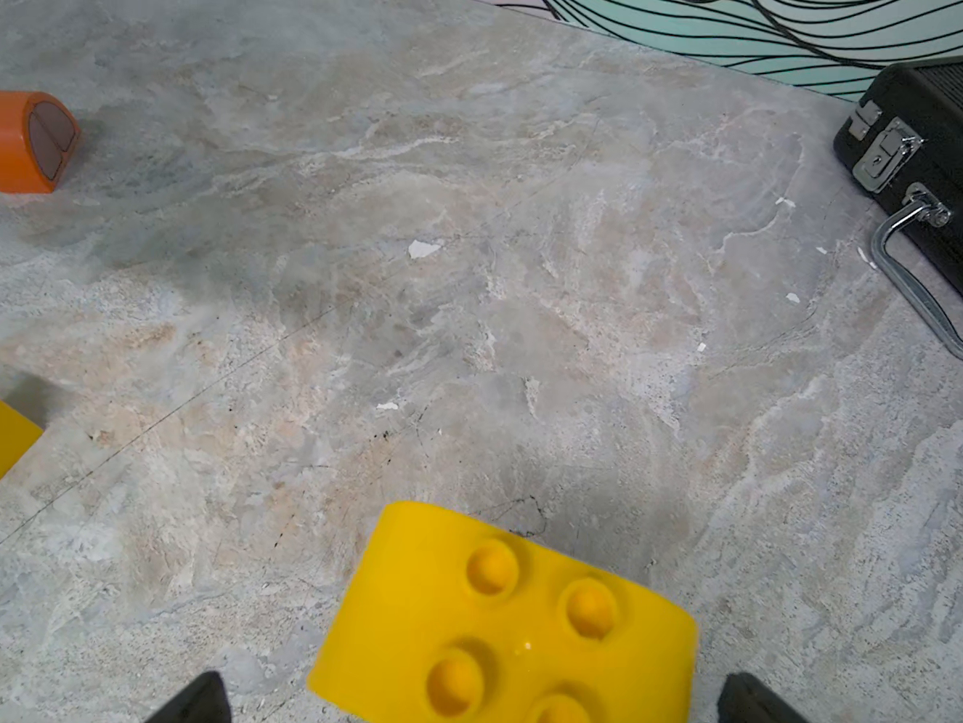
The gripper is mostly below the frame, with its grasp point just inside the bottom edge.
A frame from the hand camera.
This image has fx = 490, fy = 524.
Input: Starting from the current fingertip position, how should the arm move in the gripper frame to reach the orange round-topped brick at <21, 141>?
Output: left: 28.0 centimetres / up: 9.8 centimetres / forward: 27.8 centimetres
Input: The gripper needs to line up with the yellow round-topped brick at <505, 673>; what side-to-side move does that take?
Output: right: 0.5 centimetres
Input: Work out whether, in its camera frame, the gripper shifts up or down to point straight at the yellow round-topped brick at <505, 673>.
Output: up
